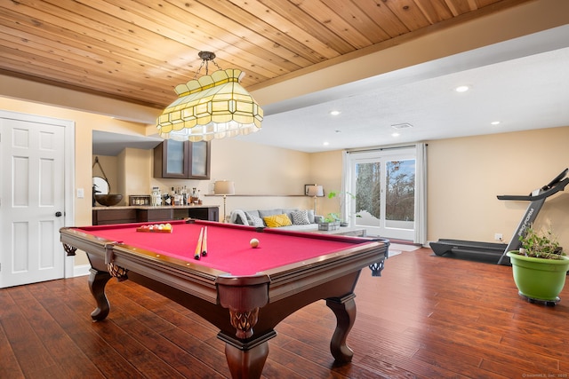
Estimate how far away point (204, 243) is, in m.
1.92
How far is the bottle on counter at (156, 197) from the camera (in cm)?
500.4
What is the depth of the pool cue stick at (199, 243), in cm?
176.4
